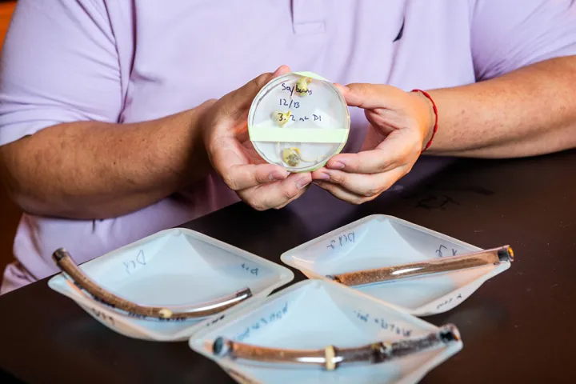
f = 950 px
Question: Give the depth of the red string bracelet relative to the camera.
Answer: 94.5 cm

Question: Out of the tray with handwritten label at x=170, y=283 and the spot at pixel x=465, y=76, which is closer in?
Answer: The tray with handwritten label at x=170, y=283

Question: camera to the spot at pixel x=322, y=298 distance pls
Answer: 70.8 cm

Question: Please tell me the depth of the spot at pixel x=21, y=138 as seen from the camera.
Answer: 95.6 cm

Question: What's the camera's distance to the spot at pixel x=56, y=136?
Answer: 94.8 cm

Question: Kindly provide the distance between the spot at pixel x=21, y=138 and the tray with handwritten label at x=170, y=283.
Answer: 29.0 cm

